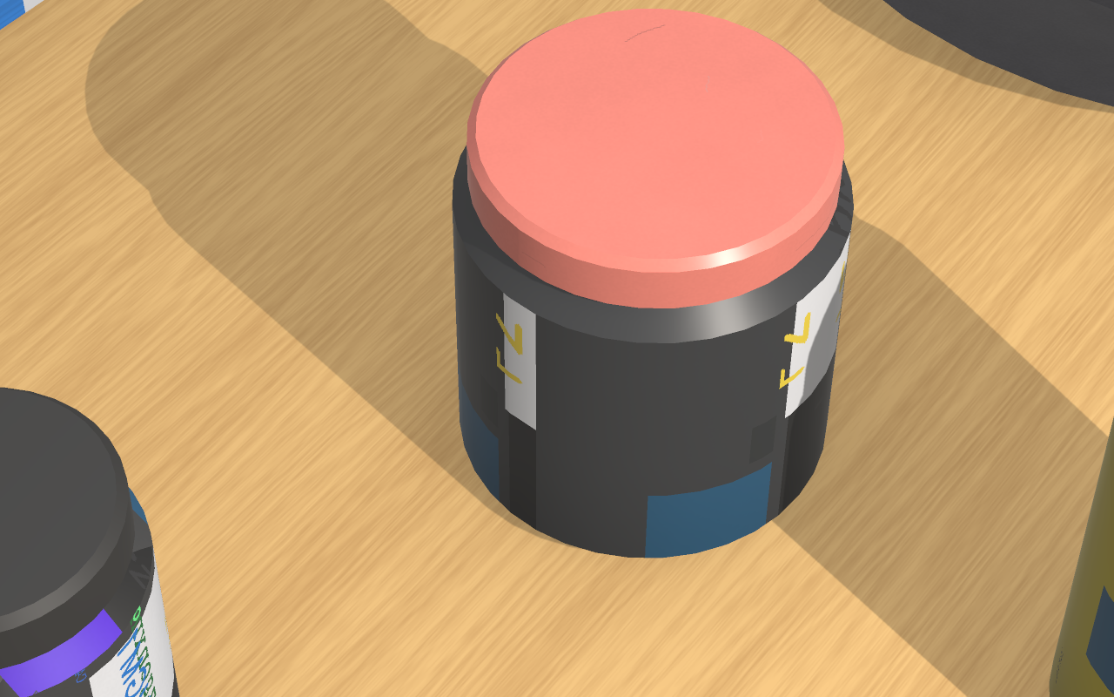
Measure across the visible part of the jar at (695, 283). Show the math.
Physical size ≈ 8.6 cm
Endpoints: (455, 283), (843, 283)
Size in pixels = 843 − 455 = 388 px
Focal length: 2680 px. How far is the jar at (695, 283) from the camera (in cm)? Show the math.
Distance from the camera = focal length × physical size ÷ size in pixels = 2680 × 8.6 ÷ 388 = 59.4 cm
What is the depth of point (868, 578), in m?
0.626
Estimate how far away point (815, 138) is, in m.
0.579
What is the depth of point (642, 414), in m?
0.584
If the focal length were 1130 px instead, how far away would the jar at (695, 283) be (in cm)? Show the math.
Distance from the camera = focal length × physical size ÷ size in pixels = 1130 × 8.6 ÷ 388 = 25.0 cm
